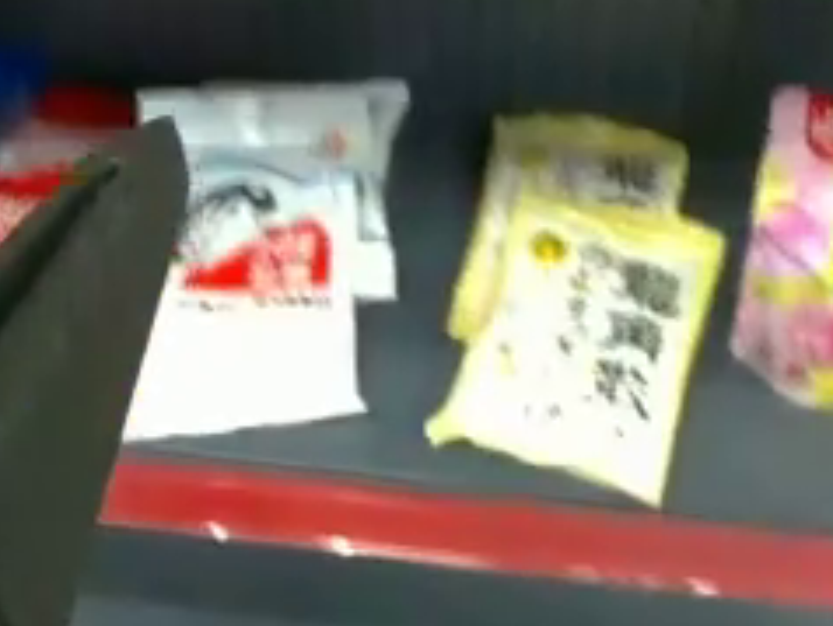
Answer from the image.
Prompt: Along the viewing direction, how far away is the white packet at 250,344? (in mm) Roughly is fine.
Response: That's 666 millimetres.

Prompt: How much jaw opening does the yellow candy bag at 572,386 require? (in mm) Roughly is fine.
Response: 117 millimetres, roughly.

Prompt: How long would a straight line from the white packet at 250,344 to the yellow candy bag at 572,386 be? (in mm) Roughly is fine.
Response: Somewhere around 186 millimetres.

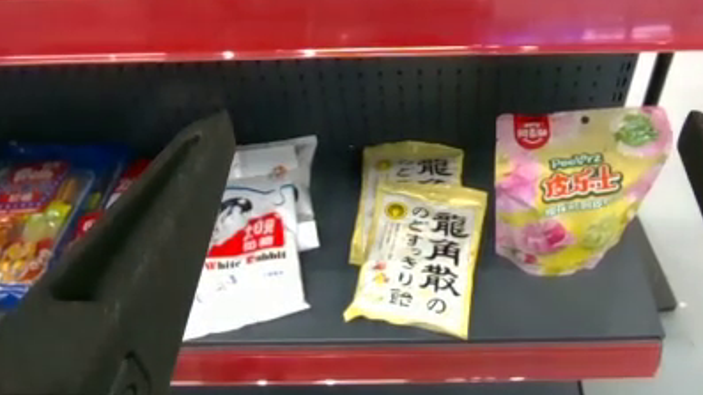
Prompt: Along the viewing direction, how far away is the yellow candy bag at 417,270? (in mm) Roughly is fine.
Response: That's 652 millimetres.

